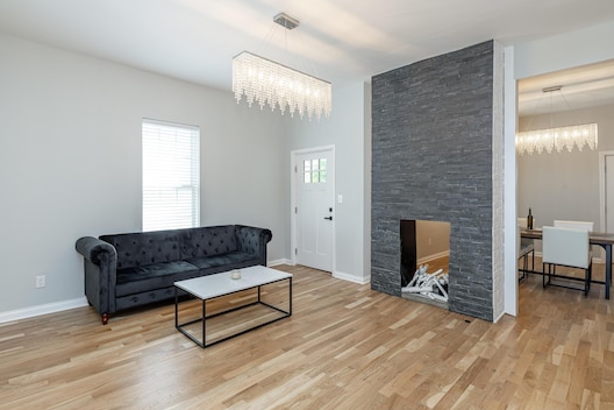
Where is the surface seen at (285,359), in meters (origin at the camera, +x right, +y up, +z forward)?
(-0.17, -1.21, 2.58)

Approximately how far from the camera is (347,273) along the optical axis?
4.85m

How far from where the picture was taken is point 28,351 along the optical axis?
104 inches

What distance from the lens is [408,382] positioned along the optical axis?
2.29 meters

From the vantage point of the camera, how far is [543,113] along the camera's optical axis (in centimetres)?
638

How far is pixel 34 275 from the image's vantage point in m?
3.36

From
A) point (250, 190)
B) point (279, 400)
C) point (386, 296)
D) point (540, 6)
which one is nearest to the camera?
point (279, 400)

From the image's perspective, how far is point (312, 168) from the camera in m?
5.44

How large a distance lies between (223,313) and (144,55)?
296cm

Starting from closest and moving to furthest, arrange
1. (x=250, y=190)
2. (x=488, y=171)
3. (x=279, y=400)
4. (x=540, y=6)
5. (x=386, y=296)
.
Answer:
1. (x=279, y=400)
2. (x=540, y=6)
3. (x=488, y=171)
4. (x=386, y=296)
5. (x=250, y=190)

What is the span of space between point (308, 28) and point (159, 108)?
2.30m

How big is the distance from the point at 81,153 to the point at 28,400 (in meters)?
2.53

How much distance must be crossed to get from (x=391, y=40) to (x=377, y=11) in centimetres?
60

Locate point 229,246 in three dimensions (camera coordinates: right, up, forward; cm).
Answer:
(-111, -59, 471)

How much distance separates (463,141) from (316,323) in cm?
244

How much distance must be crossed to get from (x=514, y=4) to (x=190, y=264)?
13.3ft

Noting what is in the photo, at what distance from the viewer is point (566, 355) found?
266cm

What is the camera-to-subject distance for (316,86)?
3.06 metres

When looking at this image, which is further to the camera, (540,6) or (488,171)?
(488,171)

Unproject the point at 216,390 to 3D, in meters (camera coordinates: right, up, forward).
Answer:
(-0.60, -1.23, 2.17)

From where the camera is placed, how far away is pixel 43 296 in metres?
3.42

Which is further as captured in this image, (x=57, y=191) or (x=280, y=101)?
(x=57, y=191)

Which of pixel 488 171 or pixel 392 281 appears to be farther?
pixel 392 281
